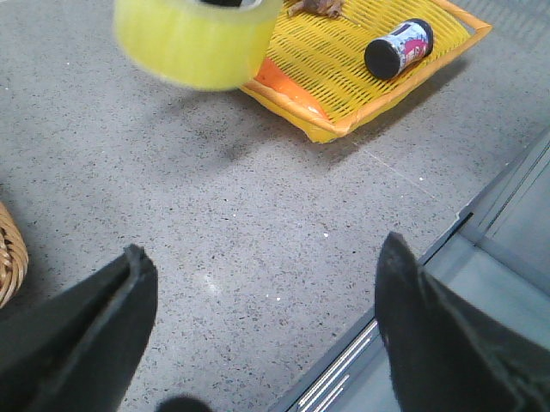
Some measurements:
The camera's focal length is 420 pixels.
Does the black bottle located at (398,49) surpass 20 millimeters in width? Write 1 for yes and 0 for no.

1

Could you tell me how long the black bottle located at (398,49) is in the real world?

87 millimeters or so.

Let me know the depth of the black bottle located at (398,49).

I'd estimate 461 millimeters.

